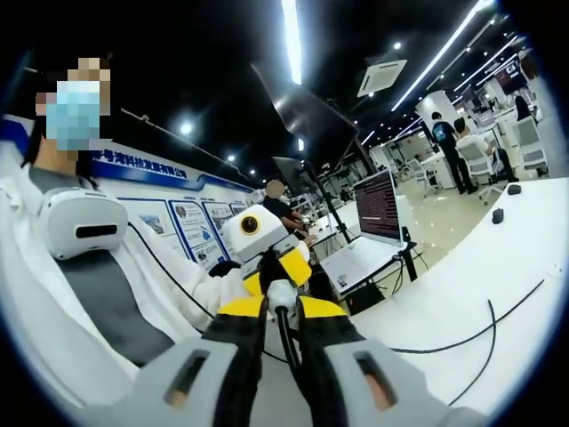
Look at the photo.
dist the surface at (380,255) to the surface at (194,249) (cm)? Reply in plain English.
My estimate is 196 cm.
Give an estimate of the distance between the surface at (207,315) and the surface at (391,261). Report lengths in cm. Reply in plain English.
51 cm or so.
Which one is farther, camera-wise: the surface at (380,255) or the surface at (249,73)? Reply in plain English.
The surface at (249,73) is further away.
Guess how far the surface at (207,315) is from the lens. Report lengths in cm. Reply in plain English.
Approximately 33 cm.
